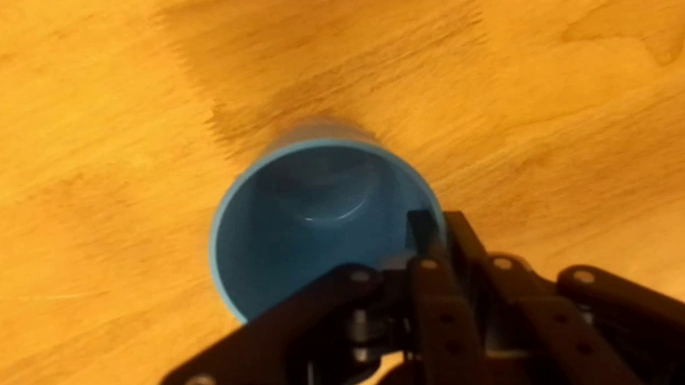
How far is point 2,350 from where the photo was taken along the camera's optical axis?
0.247 metres

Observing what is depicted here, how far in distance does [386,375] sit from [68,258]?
199mm

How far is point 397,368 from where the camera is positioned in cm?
9.5

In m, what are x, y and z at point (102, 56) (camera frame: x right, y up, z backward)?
(-0.101, 0.057, -0.206)

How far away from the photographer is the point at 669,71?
244 millimetres

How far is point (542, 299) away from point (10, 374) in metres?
0.268

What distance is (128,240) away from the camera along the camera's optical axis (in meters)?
0.236

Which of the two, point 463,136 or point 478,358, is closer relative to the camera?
point 478,358

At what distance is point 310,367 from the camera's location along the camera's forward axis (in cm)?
10.5

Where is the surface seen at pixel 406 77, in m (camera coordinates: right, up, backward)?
(0.030, 0.053, -0.226)

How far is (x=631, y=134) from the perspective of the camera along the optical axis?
253 mm

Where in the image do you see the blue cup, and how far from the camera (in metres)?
[318, 238], 0.219 metres

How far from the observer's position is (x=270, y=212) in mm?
219

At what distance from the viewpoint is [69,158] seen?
219mm

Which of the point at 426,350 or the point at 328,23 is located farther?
the point at 328,23

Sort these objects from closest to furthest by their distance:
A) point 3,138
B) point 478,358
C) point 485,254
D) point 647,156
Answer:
point 478,358
point 485,254
point 3,138
point 647,156

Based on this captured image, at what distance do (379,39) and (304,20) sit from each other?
34 mm

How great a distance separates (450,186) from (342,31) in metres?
0.094
